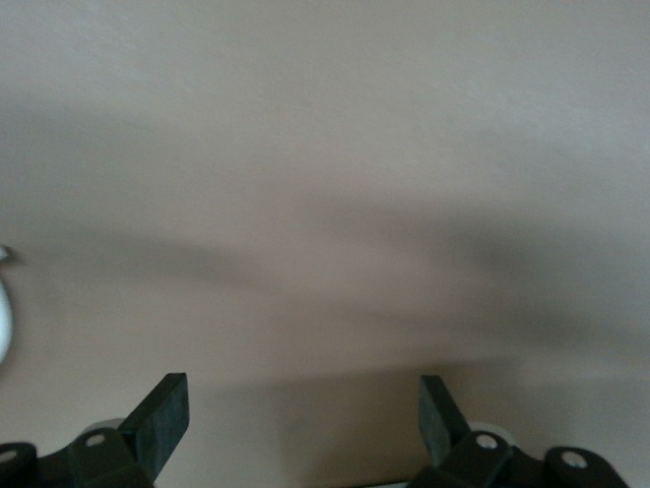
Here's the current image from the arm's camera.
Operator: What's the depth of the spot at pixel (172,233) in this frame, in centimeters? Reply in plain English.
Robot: In camera coordinates, the spot at pixel (172,233) has a depth of 29.0 centimeters.
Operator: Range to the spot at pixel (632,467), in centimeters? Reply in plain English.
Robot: The depth of the spot at pixel (632,467) is 39.5 centimeters.
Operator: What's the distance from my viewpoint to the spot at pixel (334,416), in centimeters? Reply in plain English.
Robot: Looking through the camera, the spot at pixel (334,416) is about 34.8 centimeters away.
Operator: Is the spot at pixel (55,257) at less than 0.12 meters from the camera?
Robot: nope
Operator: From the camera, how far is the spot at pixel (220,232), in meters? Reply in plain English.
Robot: The range from the camera to the spot at pixel (220,232) is 0.293 meters.
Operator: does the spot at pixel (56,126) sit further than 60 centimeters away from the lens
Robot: nope
